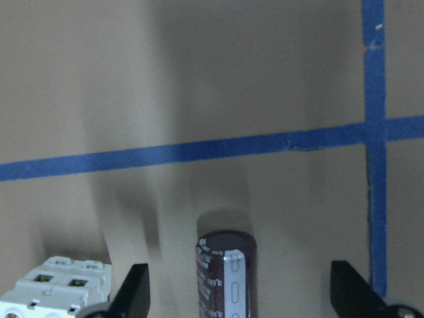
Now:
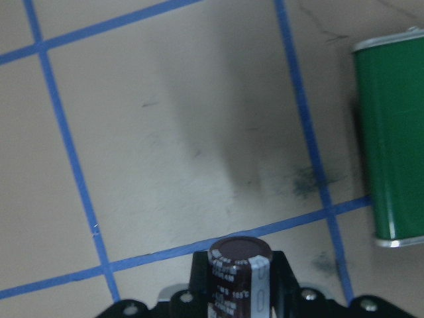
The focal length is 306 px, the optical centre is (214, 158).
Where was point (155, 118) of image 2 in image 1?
out of view
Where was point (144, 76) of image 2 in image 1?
out of view
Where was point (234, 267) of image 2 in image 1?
moved
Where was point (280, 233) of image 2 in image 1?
out of view
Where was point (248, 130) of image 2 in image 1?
out of view
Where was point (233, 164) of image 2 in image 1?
out of view
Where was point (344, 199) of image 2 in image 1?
out of view
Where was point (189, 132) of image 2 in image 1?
out of view
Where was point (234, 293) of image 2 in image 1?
moved
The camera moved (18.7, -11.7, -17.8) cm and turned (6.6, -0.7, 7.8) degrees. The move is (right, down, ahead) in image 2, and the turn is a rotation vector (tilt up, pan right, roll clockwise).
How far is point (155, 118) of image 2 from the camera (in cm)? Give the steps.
Match in image 1: out of view, so can't triangulate
Depth by eye ≈ 31.7 cm
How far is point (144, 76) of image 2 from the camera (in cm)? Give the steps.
Match in image 1: out of view, so can't triangulate
Depth by eye ≈ 31.3 cm
